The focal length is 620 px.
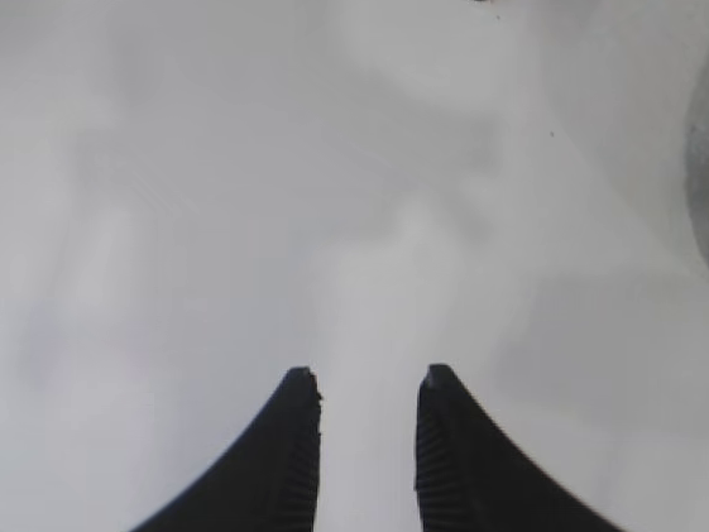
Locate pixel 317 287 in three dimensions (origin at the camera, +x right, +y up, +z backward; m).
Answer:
(-0.014, -0.008, -0.240)

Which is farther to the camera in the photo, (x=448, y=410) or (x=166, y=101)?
(x=166, y=101)

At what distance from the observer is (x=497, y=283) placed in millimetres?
247

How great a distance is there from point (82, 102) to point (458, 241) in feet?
0.497

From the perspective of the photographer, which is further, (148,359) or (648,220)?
(648,220)

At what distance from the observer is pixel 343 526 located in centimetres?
23.8

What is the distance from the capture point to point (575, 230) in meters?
0.251

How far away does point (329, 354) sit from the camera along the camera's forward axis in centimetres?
24.0

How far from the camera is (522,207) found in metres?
0.250

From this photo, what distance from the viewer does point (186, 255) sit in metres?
0.235

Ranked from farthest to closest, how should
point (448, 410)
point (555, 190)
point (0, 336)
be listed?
1. point (555, 190)
2. point (0, 336)
3. point (448, 410)

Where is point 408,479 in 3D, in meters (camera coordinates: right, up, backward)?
(0.021, -0.082, -0.241)

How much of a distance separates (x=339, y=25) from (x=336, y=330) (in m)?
0.120

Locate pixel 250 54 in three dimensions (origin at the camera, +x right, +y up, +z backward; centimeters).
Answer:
(-4.0, 8.2, -24.0)

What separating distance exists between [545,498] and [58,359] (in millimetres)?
202

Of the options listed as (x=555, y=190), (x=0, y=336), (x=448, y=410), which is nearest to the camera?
(x=448, y=410)

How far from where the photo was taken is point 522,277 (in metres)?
0.248

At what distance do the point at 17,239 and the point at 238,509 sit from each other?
19.4cm

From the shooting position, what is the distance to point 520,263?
249 millimetres

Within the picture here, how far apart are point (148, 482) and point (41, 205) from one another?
0.356ft

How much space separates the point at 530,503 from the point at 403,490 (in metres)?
0.177

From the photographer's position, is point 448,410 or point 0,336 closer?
point 448,410

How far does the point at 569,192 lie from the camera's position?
0.252 meters
